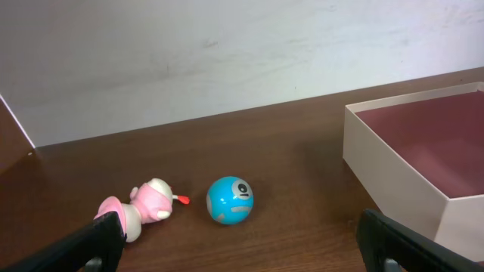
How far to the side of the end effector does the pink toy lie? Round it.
12 centimeters to the left

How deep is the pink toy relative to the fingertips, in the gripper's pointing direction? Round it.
17 centimeters

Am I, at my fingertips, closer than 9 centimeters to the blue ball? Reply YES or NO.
NO

